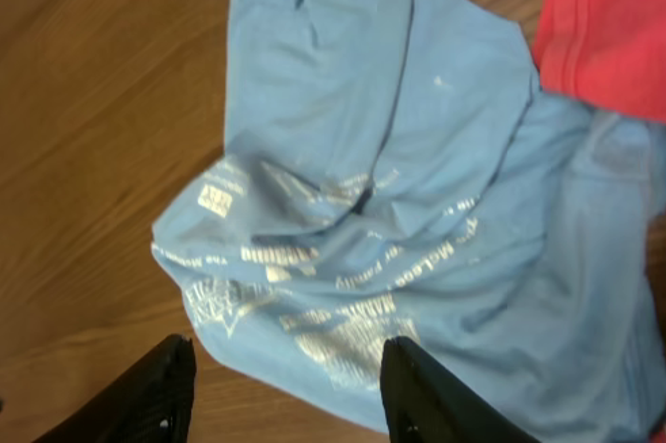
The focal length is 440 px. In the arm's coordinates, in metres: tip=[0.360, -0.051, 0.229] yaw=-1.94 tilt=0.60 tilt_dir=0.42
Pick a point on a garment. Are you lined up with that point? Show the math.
Garment: pixel (421, 206)
Spot straight below the gripper: (435, 243)
Gap right in the picture ≈ -0.011 m
Gap up in the picture ≈ 0.026 m
Picture right, in the arm's axes = (cos(yaw), sin(yaw)) = (cos(-1.94), sin(-1.94)) = (-0.361, -0.933)
Picture up, in the arm's axes = (-sin(yaw), cos(yaw)) = (0.933, -0.361)
Move = gap right * picture right + gap up * picture up = -0.011 * (-0.361, -0.933) + 0.026 * (0.933, -0.361) = (0.028, 0.001) m
Target = tip + move = (0.360, -0.051) + (0.028, 0.001) = (0.388, -0.050) m
Distance to move = sqrt(0.028^2 + 0.001^2) = 0.028 m
Lined up (within 0.02 m)? 0.028 >= 0.02, so no
